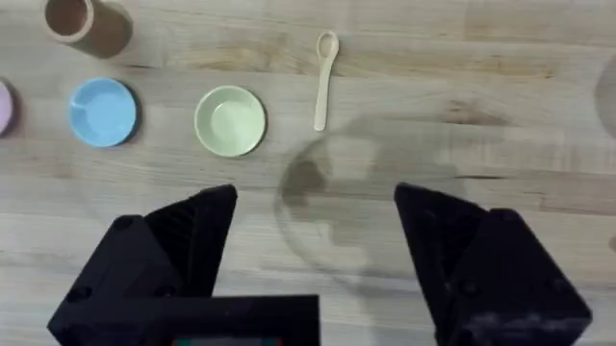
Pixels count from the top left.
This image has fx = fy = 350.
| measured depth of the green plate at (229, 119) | 39.8 cm |
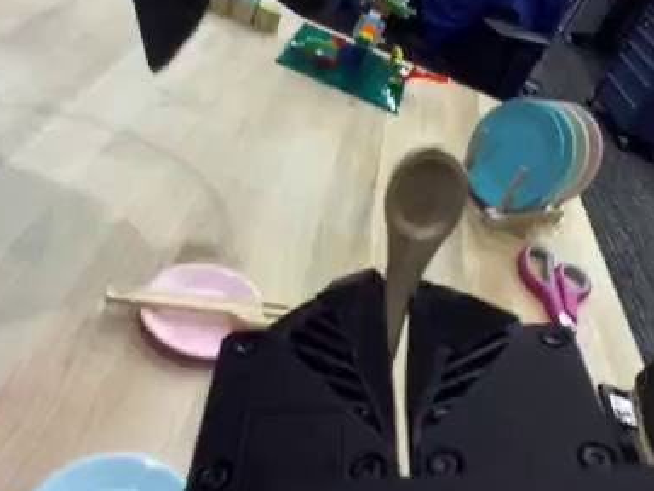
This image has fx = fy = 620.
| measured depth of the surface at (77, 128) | 52.2 cm |
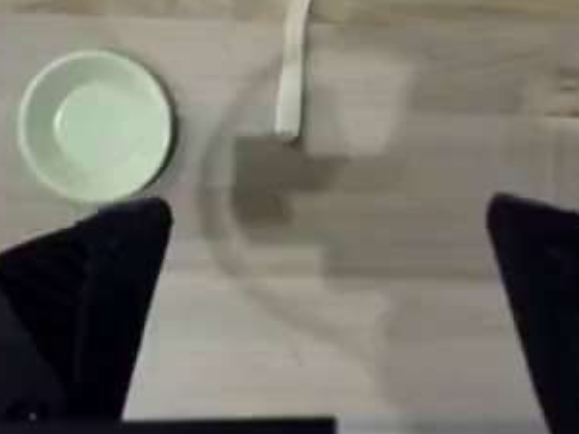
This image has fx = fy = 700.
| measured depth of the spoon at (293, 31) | 36.4 cm |
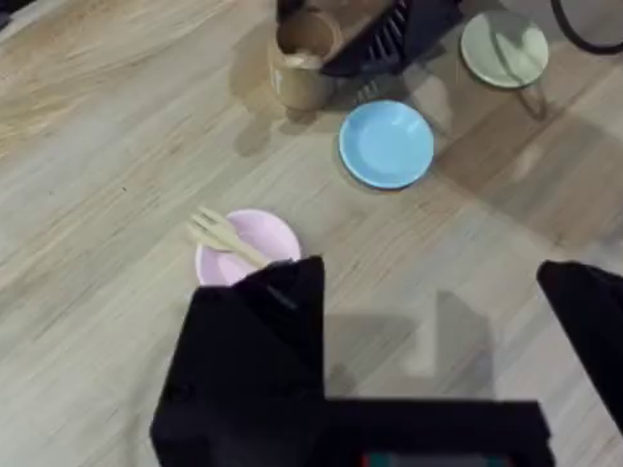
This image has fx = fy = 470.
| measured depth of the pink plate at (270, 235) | 36.9 cm |
